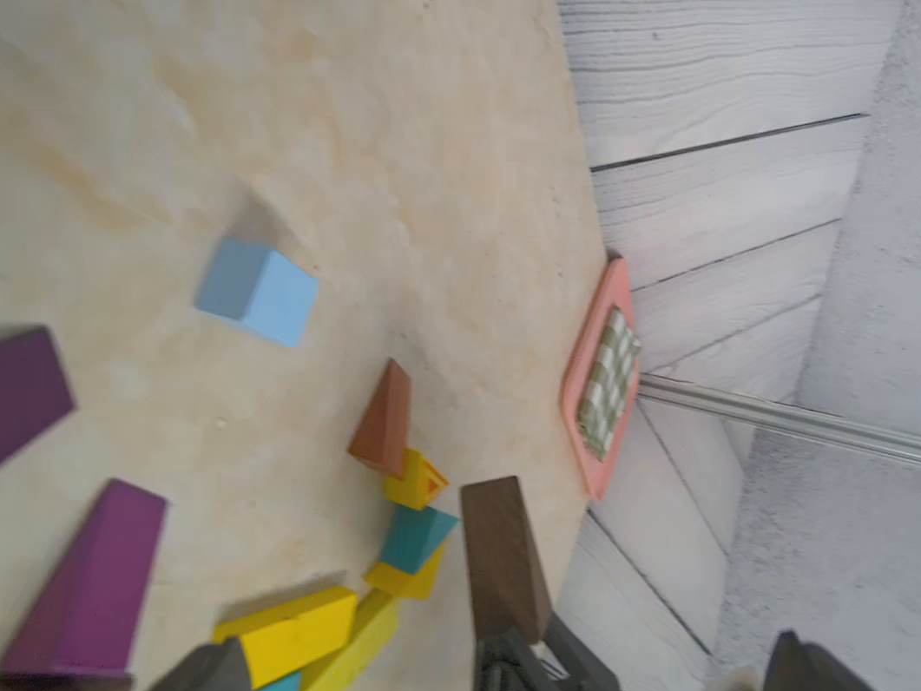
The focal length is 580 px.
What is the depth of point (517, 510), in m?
0.239
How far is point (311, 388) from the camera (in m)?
0.306
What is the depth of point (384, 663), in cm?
43.3
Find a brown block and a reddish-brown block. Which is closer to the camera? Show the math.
Brown block: pixel (503, 561), depth ≈ 23.4 cm
Reddish-brown block: pixel (381, 434), depth ≈ 33.8 cm
Depths: 23.4 < 33.8
Closer to the camera: brown block
